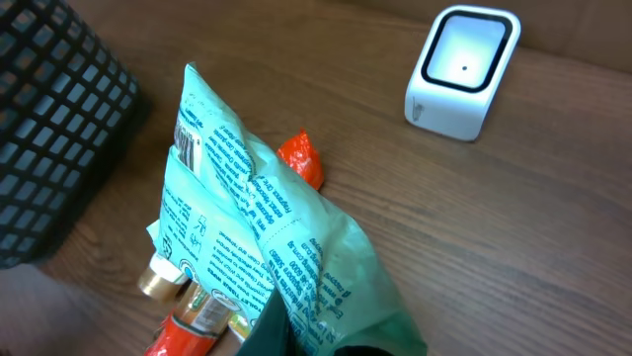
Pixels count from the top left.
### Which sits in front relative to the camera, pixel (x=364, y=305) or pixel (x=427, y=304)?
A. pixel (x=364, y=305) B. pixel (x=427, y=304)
A. pixel (x=364, y=305)

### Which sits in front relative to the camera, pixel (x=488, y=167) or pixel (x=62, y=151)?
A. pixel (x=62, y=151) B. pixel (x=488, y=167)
B. pixel (x=488, y=167)

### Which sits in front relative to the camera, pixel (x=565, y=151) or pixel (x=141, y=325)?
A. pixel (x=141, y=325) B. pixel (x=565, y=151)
B. pixel (x=565, y=151)

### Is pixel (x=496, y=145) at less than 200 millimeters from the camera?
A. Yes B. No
B. No

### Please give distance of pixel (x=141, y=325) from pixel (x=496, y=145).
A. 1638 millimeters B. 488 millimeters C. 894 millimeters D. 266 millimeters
B. 488 millimeters

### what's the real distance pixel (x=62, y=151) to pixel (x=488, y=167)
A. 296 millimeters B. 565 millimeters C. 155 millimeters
B. 565 millimeters

